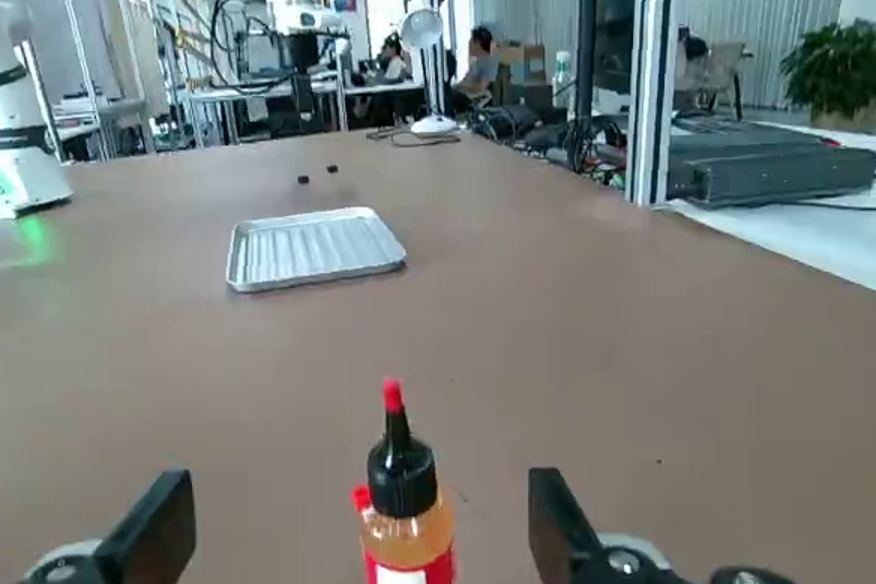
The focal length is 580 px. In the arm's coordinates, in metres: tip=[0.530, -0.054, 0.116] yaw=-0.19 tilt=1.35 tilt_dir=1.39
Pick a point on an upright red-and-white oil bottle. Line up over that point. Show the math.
Upright red-and-white oil bottle: at (404, 493)
Spot straight below the gripper: below the image
Offset right in the image ≈ 0.009 m
Offset up in the image ≈ 0.021 m
Image right, in the arm's axes = (cos(yaw), sin(yaw)) = (cos(-0.19), sin(-0.19)) = (0.982, -0.189)
Image up, in the arm's axes = (-sin(yaw), cos(yaw)) = (0.189, 0.982)
Move = offset right · image right + offset up · image up = 0.009 · (0.982, -0.189) + 0.021 · (0.189, 0.982) = (0.013, 0.019) m
Target = tip + move = (0.530, -0.054) + (0.013, 0.019) = (0.543, -0.035) m
Length of the move = √(0.013² + 0.019²) = 0.023 m
Already lined up (within 0.02 m)? 0.023 ≥ 0.02, so no
